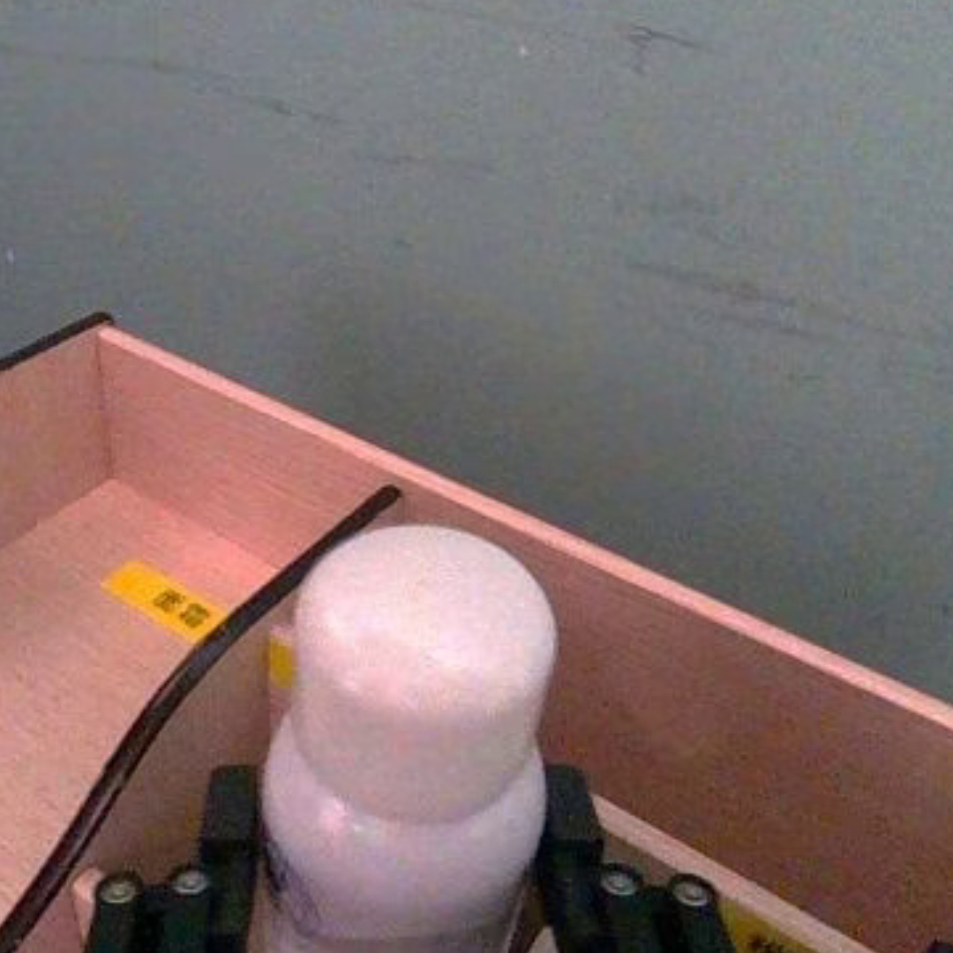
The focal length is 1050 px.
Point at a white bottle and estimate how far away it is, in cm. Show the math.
Location: (403, 769)
Endpoints: (267, 766), (541, 786)
Size in pixels = sqrt((541 - 267)^2 + (786 - 766)^2) = 275 px
Physical size: about 3.8 cm
Distance = focal length * physical size / size in pixels = 1050 * 3.8 / 275 = 14.5 cm
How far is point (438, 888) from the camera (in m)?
0.140
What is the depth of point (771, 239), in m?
0.271
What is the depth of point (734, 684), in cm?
22.2
